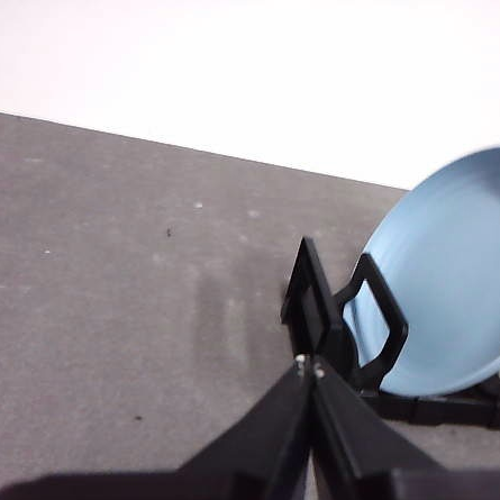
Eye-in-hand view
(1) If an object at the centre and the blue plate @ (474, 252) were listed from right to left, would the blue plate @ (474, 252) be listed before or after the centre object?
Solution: Before
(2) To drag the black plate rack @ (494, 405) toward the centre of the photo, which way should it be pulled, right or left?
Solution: Left
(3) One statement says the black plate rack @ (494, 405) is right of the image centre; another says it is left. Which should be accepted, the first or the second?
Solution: The first
